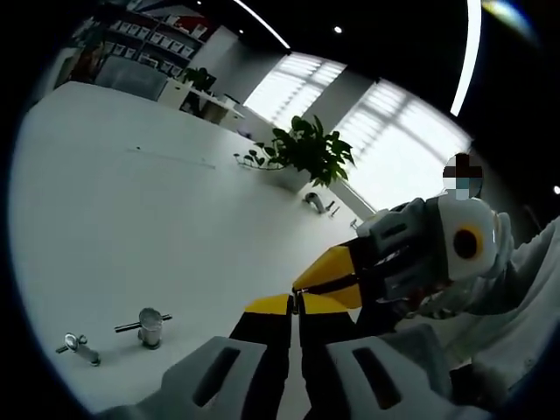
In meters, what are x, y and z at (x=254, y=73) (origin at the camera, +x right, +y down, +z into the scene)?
(-0.974, -3.513, 3.607)

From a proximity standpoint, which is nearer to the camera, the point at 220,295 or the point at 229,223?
the point at 220,295

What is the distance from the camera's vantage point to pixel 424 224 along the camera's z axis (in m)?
0.131

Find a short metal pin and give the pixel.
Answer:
(150, 326)

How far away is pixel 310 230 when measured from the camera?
0.646 metres

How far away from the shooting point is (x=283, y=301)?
0.330 ft

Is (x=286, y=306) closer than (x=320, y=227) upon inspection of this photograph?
Yes

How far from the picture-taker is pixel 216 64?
349.1cm

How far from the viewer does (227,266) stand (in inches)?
10.79

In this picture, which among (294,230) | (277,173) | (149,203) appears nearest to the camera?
(149,203)

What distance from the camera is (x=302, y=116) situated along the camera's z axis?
2.831 m

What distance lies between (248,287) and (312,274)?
0.180m

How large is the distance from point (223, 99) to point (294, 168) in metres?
3.447

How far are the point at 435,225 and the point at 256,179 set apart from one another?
642 mm

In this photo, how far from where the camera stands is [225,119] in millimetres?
2833

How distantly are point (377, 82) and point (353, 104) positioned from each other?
2.158ft

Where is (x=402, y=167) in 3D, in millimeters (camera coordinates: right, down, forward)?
(1461, -613, 2110)

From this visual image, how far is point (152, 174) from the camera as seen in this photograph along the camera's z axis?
294 mm
